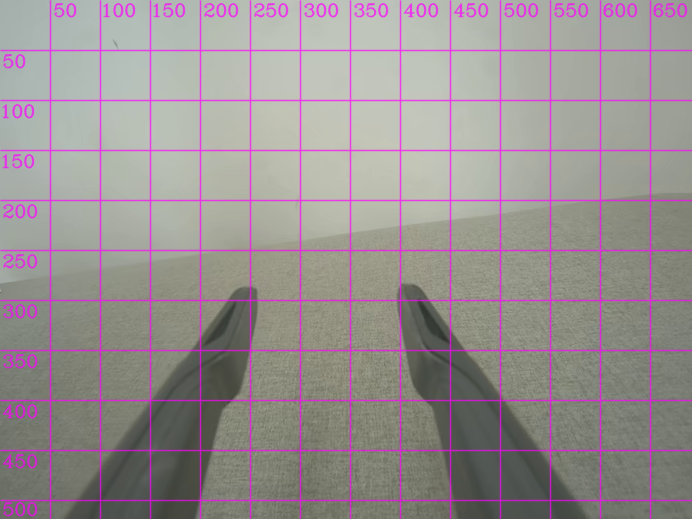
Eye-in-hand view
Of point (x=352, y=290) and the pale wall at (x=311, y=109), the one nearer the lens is point (x=352, y=290).
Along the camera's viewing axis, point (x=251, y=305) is 0.10 metres out.
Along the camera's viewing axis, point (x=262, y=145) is 0.51 metres out.
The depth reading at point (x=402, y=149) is 0.50 metres.
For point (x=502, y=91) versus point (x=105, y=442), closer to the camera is point (x=105, y=442).
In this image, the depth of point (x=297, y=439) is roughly 0.16 metres.
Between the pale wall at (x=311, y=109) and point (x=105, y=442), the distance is 0.44 metres.
